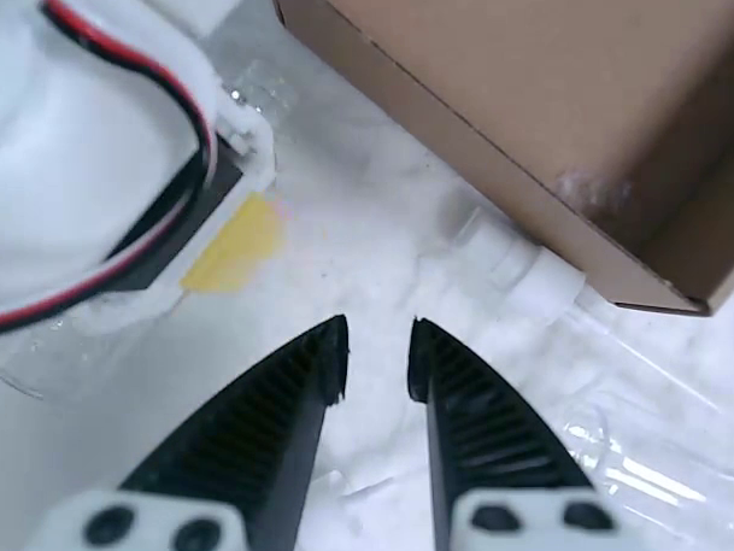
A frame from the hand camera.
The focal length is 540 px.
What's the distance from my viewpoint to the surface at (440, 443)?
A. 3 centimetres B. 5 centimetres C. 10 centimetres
C.
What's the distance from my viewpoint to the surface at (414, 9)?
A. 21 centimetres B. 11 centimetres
A.
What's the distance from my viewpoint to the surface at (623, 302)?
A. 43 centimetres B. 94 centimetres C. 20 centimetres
C.
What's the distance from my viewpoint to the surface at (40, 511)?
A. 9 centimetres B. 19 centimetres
B.
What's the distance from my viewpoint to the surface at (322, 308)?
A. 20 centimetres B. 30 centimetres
A.
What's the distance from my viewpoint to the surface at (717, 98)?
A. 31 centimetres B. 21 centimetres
B.
